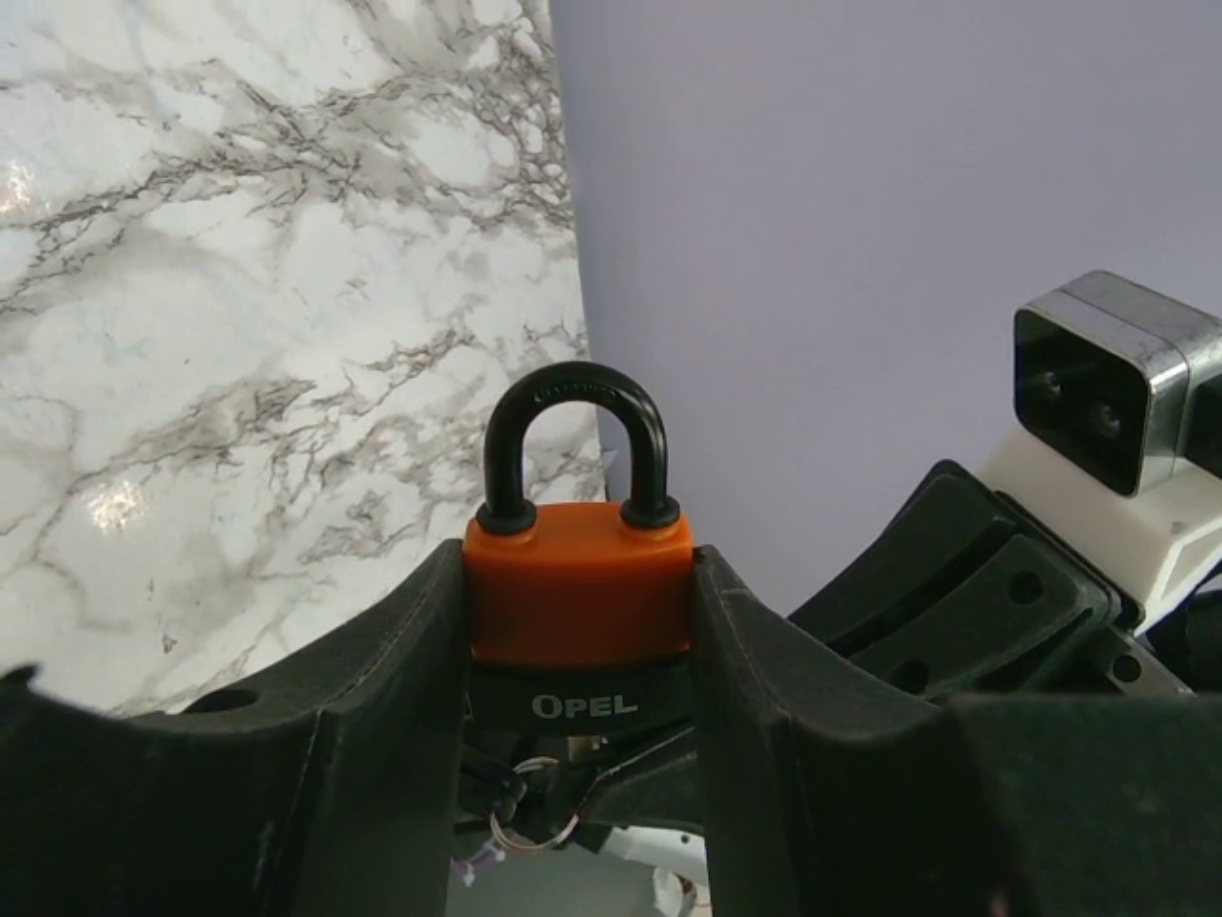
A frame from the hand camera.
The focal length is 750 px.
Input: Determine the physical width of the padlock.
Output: 41 mm
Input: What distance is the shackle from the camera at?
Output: 136 mm
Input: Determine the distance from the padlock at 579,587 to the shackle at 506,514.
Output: 19 mm
